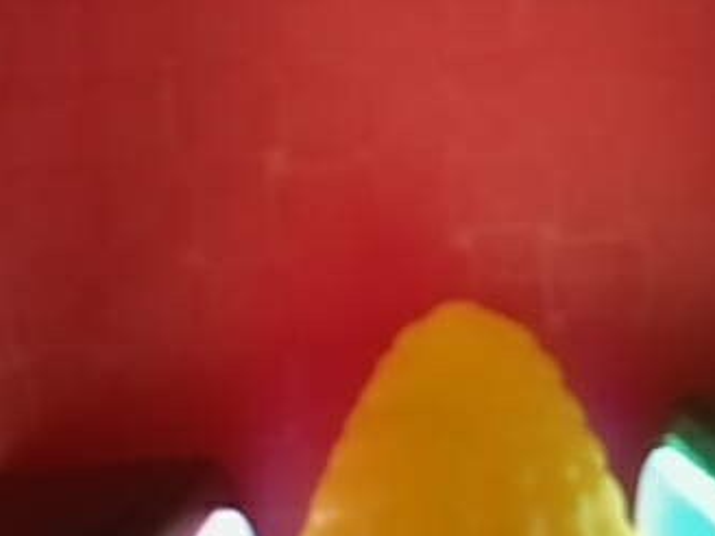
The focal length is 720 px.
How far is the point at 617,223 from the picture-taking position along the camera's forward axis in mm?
68

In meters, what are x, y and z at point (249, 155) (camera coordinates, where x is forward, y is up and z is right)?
(0.070, 0.011, -0.010)

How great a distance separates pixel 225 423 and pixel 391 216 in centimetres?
2.5

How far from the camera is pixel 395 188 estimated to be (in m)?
0.07

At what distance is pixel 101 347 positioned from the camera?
0.231 ft

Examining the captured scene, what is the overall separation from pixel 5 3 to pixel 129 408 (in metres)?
0.04

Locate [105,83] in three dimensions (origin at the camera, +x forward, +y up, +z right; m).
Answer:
(0.070, 0.017, -0.024)

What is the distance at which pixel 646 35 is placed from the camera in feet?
0.22

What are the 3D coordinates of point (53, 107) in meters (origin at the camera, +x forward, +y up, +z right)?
(0.070, 0.015, -0.029)

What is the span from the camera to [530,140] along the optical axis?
68mm

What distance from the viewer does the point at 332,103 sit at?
6.9cm

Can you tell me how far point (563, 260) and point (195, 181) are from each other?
3.6cm

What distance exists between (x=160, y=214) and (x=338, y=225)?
0.02 meters

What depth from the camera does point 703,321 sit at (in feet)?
0.22

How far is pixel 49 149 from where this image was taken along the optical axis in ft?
0.23

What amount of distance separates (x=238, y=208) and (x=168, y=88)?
1.3cm

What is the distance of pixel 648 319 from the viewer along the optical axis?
0.224 ft

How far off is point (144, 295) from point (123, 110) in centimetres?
1.8
